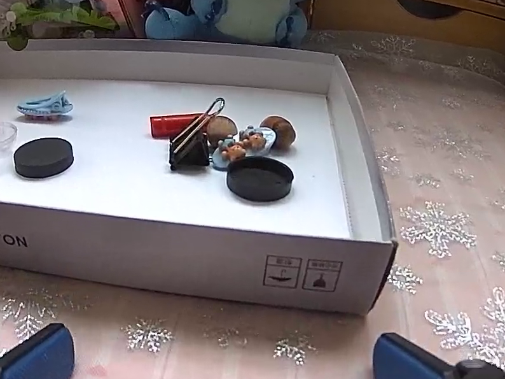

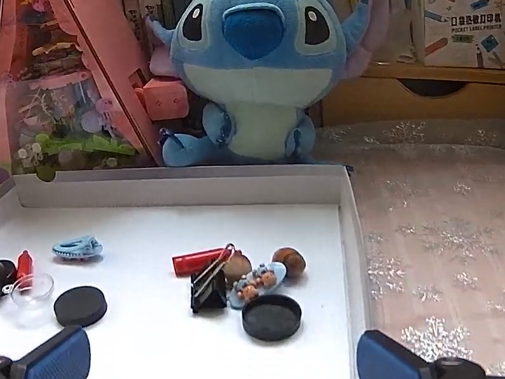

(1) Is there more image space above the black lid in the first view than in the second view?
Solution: no
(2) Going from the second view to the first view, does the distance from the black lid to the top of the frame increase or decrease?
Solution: decrease
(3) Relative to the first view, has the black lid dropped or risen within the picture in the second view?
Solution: dropped
